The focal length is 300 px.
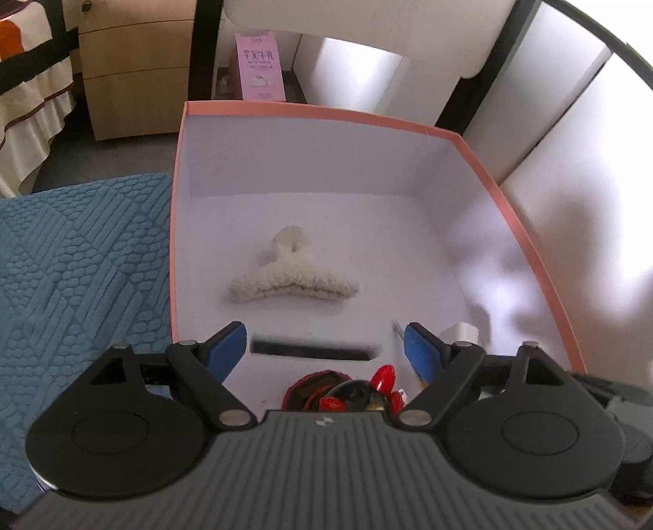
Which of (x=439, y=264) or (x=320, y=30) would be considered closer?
(x=320, y=30)

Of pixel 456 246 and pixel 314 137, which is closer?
pixel 314 137

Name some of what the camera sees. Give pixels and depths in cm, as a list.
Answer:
- blue quilted mat (82, 269): 21.3 cm
- black lighter (314, 351): 24.8 cm
- wooden cabinet (135, 78): 59.3 cm
- pink-rimmed box (318, 109): 24.7 cm

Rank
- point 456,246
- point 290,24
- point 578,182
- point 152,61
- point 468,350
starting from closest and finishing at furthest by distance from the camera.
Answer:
point 468,350
point 290,24
point 578,182
point 456,246
point 152,61

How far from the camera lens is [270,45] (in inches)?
36.05

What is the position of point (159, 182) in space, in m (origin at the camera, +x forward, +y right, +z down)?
(0.284, -0.180, -0.076)

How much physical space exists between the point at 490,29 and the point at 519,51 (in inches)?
2.07

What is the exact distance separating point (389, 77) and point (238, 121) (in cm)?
44.8

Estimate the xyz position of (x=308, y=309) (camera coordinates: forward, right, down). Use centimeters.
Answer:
(26.7, -1.7, 5.0)

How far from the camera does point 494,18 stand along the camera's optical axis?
0.214 metres

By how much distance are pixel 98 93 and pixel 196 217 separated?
71.9 cm

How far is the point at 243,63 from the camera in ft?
2.880

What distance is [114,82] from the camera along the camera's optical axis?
57.0 cm

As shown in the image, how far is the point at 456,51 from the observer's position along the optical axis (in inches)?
9.87

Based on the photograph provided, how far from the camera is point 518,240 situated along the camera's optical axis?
0.253 m

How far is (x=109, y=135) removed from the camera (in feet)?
2.334

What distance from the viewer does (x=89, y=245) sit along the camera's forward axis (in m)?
0.227

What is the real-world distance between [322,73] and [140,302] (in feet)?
2.901
